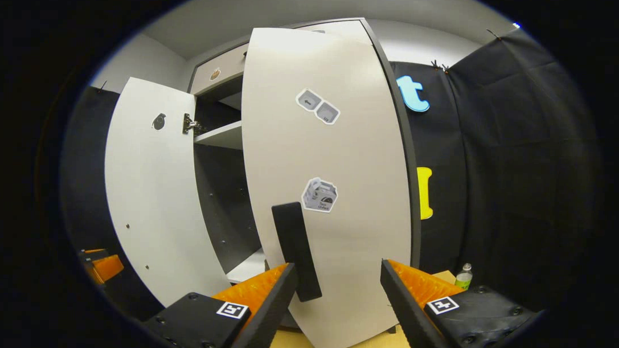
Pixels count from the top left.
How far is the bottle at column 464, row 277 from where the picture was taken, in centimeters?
Depth: 36 centimeters.
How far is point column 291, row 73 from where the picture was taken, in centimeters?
Depth: 29 centimeters.
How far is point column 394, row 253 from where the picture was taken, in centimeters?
Depth: 28 centimeters.
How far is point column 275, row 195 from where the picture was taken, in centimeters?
Depth: 28 centimeters.
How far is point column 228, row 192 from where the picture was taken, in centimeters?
Depth: 55 centimeters.
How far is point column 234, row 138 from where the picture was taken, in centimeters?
Depth: 48 centimeters.
